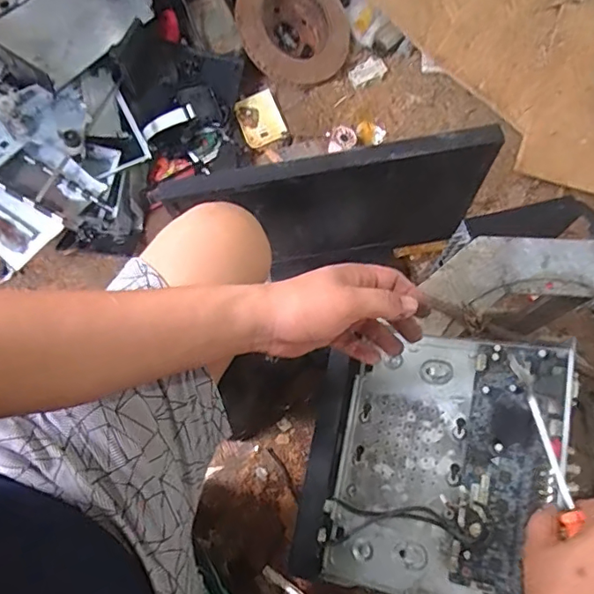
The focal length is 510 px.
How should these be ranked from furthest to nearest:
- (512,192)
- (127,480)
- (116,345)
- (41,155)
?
1. (512,192)
2. (41,155)
3. (127,480)
4. (116,345)

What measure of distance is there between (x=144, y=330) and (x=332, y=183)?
0.406 metres

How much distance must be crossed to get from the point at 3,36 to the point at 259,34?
471mm

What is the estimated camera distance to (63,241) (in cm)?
95.4

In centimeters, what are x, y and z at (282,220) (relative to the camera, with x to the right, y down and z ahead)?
(-2.2, -11.3, 78.2)

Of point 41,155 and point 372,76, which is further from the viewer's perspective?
point 372,76

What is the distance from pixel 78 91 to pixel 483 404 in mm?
865

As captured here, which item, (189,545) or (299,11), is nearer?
(189,545)

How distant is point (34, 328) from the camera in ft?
1.072

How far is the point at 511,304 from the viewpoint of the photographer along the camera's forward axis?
3.116 ft

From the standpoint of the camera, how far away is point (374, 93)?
1142 millimetres

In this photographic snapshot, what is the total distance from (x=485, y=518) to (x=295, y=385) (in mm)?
480

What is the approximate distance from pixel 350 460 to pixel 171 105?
79.7cm

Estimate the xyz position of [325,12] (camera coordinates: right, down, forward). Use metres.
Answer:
(0.061, -0.604, 1.143)

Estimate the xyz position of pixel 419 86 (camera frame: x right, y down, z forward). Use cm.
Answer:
(26.5, -45.2, 114.7)

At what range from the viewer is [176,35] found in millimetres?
1055

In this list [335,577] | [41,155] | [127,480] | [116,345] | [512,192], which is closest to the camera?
[116,345]

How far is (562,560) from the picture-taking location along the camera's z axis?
1.103 ft

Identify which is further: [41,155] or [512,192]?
[512,192]

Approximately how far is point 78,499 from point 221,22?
103.3 centimetres

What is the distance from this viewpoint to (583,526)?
0.353 m

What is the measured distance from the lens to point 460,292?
59.7 cm

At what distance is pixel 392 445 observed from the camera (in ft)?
1.670
